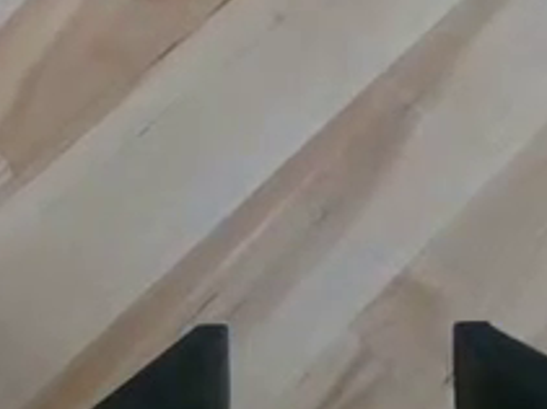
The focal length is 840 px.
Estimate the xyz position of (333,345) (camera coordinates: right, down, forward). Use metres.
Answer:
(0.017, 0.041, 0.242)

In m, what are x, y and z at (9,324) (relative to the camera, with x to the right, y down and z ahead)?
(-0.072, 0.033, 0.227)

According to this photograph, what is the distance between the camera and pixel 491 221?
25.6cm

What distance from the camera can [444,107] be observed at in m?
0.258

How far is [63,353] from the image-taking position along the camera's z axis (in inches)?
9.00

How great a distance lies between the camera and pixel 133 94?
0.241 m

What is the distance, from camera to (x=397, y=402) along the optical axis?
0.244 m

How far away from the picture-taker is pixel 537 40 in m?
0.266

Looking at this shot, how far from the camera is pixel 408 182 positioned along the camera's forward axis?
253 mm

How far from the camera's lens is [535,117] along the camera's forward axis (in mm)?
263

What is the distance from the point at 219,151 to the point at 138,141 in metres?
0.023

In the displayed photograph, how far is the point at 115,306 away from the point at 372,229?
7.8 cm

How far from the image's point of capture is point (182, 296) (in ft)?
0.775

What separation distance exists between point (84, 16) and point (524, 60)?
13.6 cm

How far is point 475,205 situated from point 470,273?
2.1 cm

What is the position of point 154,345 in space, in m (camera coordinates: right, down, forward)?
(-0.033, 0.039, 0.233)
